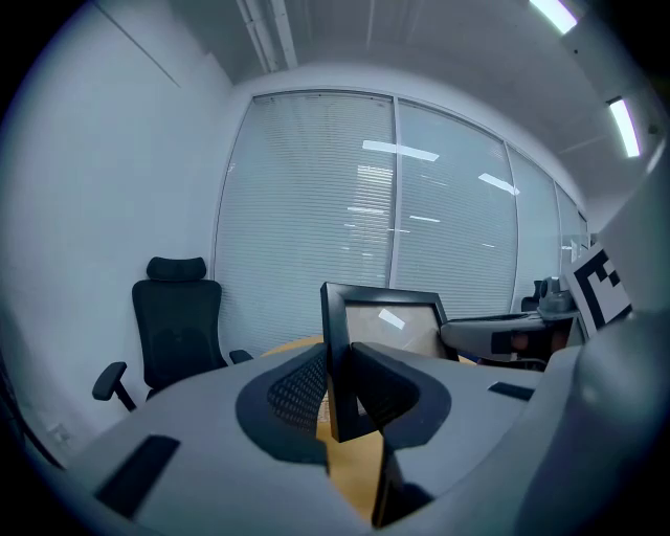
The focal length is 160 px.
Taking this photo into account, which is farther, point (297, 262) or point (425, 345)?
point (297, 262)

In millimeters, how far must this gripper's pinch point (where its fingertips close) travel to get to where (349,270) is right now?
724

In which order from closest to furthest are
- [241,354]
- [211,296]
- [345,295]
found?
[345,295], [241,354], [211,296]

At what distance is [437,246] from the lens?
2.679 ft

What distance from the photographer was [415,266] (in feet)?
2.697

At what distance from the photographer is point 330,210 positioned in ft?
2.670

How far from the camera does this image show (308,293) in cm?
83.4

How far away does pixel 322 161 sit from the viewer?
0.798 meters

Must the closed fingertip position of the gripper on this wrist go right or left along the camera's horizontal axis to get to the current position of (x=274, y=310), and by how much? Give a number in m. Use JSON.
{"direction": "left", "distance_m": 0.354}

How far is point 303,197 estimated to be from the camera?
2.652 ft

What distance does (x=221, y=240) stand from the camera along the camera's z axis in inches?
32.10

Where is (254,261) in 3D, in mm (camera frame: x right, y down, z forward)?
(-456, -35, 823)

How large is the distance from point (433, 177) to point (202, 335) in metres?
1.596

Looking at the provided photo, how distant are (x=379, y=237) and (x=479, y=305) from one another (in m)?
0.845

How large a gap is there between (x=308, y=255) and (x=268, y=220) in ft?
0.991

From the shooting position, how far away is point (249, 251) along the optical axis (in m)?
0.820

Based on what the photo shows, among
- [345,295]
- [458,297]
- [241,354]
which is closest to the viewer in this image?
[345,295]

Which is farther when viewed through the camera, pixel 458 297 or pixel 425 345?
pixel 458 297

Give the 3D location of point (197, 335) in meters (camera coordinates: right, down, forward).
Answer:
(-0.726, 0.356, 0.627)

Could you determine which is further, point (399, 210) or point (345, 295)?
point (399, 210)

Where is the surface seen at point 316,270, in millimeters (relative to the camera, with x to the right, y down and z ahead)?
(-105, 17, 829)

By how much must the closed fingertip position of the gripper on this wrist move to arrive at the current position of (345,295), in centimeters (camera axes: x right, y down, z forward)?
(0.0, -3.1, 1.6)

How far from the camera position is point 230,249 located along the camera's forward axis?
0.819 metres

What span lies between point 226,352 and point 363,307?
1164 mm

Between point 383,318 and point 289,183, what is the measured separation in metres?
0.901

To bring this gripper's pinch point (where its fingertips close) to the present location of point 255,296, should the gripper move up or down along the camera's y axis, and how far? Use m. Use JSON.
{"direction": "down", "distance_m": 0.114}

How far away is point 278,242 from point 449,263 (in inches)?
38.92
